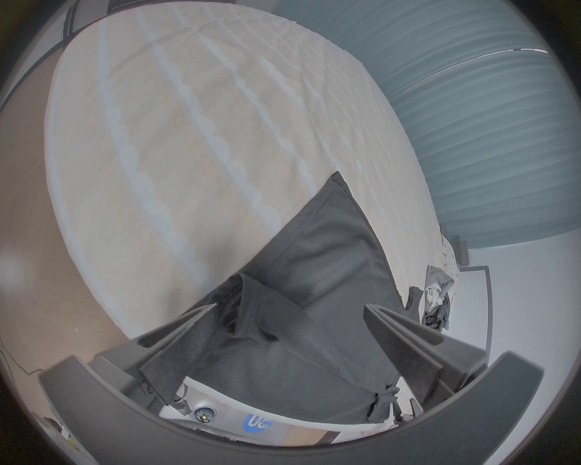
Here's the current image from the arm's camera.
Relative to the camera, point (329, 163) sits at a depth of 22.1 centimeters.
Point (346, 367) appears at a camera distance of 18.4 centimeters.
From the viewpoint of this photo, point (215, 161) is 12.9 centimeters away.
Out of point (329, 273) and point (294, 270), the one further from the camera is point (329, 273).
